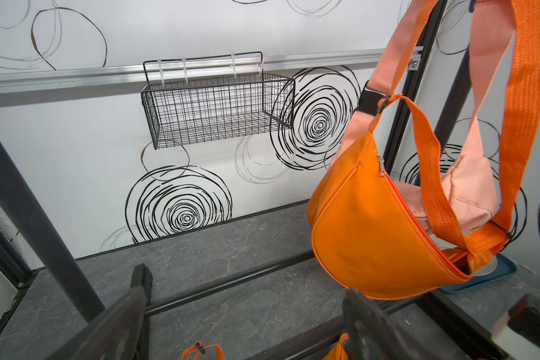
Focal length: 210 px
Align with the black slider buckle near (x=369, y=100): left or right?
Right.
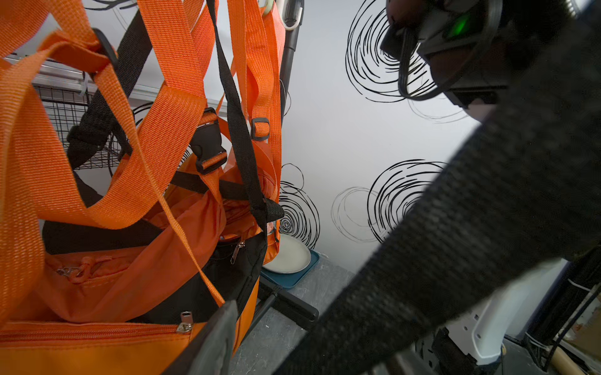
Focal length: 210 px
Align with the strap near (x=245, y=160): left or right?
Left.
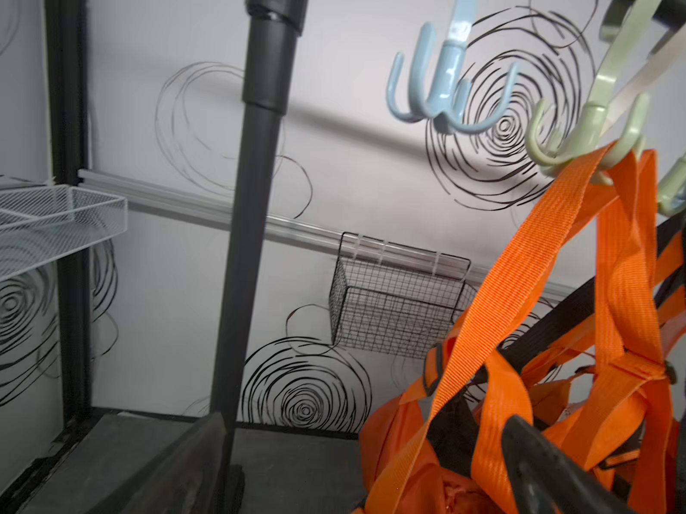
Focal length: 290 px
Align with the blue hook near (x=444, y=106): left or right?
Right.
